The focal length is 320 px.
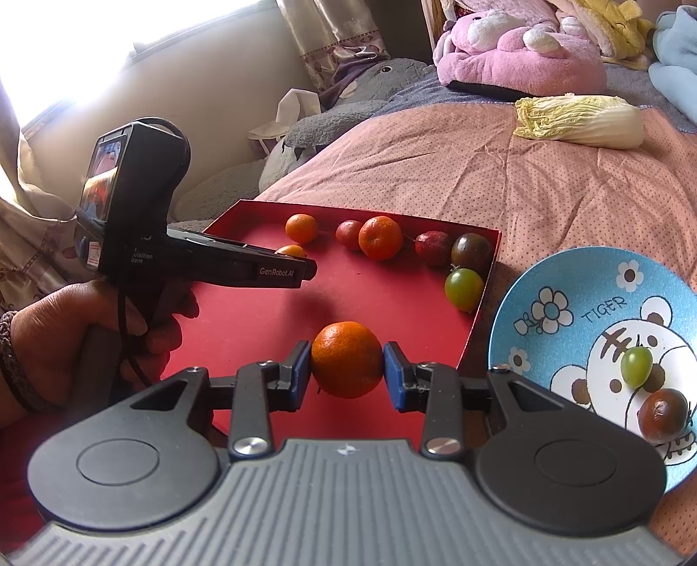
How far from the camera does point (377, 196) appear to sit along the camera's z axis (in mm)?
393

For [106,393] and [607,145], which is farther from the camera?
[607,145]

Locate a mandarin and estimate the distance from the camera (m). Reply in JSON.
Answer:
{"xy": [347, 359], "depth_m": 0.125}

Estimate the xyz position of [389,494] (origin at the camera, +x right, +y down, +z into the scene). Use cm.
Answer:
(0.7, 3.6, 4.4)

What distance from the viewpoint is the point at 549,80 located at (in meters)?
0.398

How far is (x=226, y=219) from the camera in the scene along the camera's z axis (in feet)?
1.341

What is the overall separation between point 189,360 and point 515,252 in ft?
1.072

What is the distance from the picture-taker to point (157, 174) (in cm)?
13.5

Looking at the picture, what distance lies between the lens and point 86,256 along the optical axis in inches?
5.41

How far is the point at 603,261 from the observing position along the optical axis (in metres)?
0.210

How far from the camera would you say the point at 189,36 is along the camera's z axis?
0.962 m

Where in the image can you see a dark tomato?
[663,415]

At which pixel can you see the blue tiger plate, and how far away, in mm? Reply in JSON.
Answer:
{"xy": [566, 279], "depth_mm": 221}

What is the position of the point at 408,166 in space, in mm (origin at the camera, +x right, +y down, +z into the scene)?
(83, -144, 422)

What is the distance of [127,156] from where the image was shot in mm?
121

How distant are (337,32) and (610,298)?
1569 millimetres

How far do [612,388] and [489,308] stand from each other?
119mm

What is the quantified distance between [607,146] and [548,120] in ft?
0.321

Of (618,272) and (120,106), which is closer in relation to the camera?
(618,272)

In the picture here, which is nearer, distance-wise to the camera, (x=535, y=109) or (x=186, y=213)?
(x=535, y=109)

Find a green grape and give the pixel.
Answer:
(636, 367)
